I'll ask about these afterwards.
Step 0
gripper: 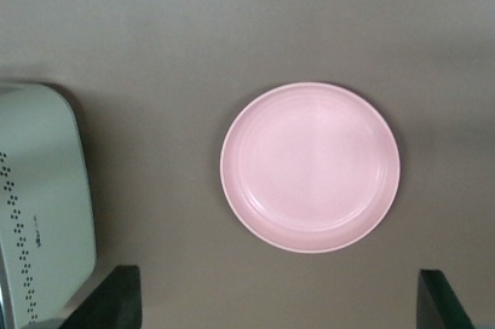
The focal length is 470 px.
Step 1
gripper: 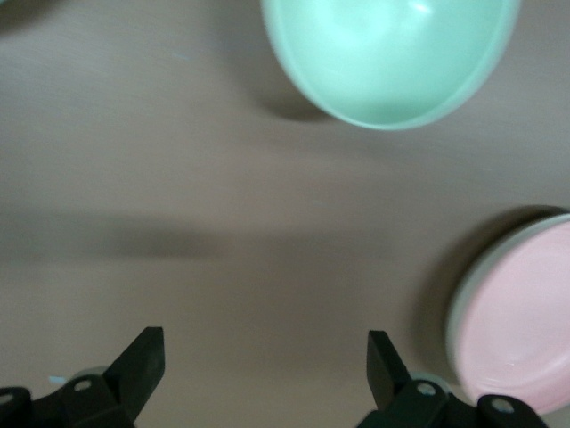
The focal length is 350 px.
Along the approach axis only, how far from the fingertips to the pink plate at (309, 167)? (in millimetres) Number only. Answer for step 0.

374

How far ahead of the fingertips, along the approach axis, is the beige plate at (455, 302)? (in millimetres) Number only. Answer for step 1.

131

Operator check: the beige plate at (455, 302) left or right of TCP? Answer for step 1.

right

